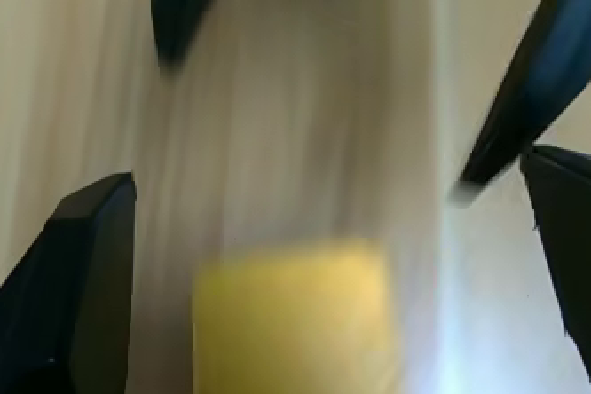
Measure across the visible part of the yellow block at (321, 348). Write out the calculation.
Real size ≈ 5.0 cm
Edges: (194, 352), (398, 346)
Size in the image = √((398 − 194)² + (352 − 346)²) = 204 px
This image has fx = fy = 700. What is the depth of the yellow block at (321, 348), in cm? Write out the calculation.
Distance = focal length × real size ÷ size in the image = 700 × 5.0 ÷ 204 = 17.2 cm
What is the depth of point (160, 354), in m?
0.247
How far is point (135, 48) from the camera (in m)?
0.285
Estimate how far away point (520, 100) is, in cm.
14.3
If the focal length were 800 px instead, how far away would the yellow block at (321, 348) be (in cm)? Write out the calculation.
Distance = focal length × real size ÷ size in the image = 800 × 5.0 ÷ 204 = 19.6 cm
